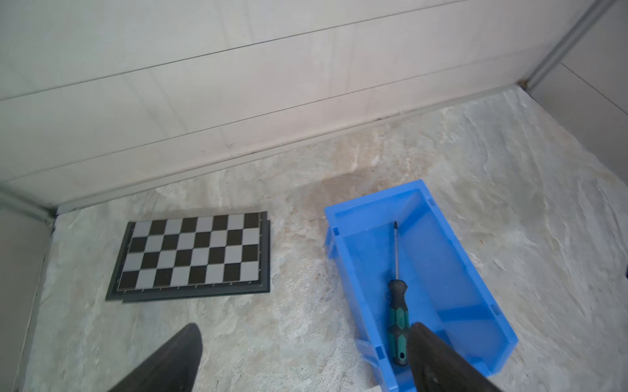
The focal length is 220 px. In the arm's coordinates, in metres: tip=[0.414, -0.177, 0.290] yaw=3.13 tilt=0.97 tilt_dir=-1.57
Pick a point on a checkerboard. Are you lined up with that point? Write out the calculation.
Checkerboard: at (194, 252)
Going straight down, the gripper lands at: (309, 332)
Error right in the image ≈ -0.186 m
Error up in the image ≈ 0.107 m
Image right, in the arm's axes = (cos(yaw), sin(yaw)) = (cos(3.13), sin(3.13)) = (-1.000, 0.012)
Image up, in the arm's axes = (-sin(yaw), cos(yaw)) = (-0.012, -1.000)
Move = error right · image right + error up · image up = -0.186 · (-1.000, 0.012) + 0.107 · (-0.012, -1.000) = (0.185, -0.109) m
Target = tip + move = (0.414, -0.177) + (0.185, -0.109) = (0.599, -0.286) m
Length of the move = √(0.185² + (-0.109)²) = 0.215 m
Lined up (within 0.02 m)? 0.215 ≥ 0.02, so no
